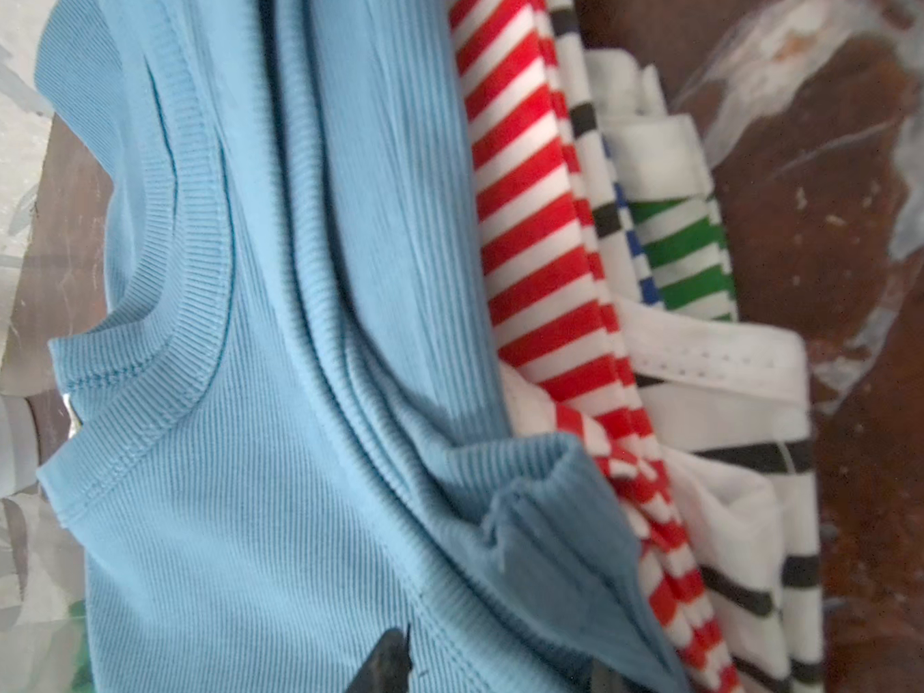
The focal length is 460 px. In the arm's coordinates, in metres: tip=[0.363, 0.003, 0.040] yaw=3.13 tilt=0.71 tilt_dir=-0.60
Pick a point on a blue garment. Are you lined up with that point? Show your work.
Blue garment: at (298, 490)
Going straight down, the gripper lands at: (573, 580)
Error right in the image: about -0.061 m
Error up in the image: about 0.021 m
Image right, in the arm's axes = (cos(yaw), sin(yaw)) = (cos(3.13), sin(3.13)) = (-1.000, 0.012)
Image up, in the arm's axes = (-sin(yaw), cos(yaw)) = (-0.012, -1.000)
Move = error right * image right + error up * image up = -0.061 * (-1.000, 0.012) + 0.021 * (-0.012, -1.000) = (0.061, -0.022) m
New position = tip + move = (0.363, 0.003) + (0.061, -0.022) = (0.424, -0.019) m
Length of the move = sqrt(0.061^2 + (-0.022)^2) = 0.065 m
Lined up (within 0.02 m)? 0.065 >= 0.02, so no
